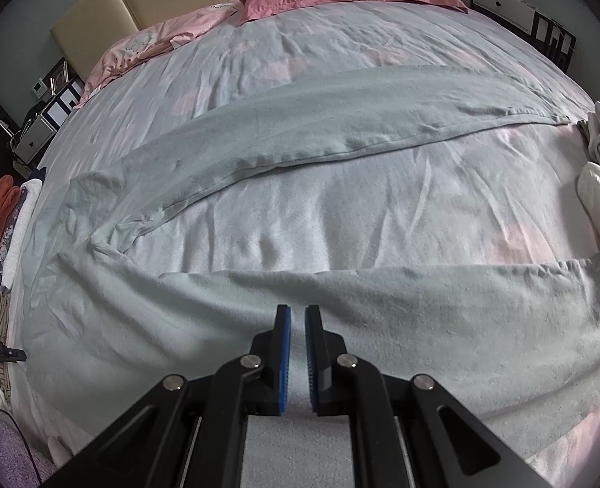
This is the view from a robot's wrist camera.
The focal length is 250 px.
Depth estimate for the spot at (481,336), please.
11.2 centimetres
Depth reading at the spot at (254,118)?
23.4 centimetres
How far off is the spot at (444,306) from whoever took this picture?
12.3 centimetres
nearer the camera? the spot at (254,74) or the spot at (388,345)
The spot at (388,345)
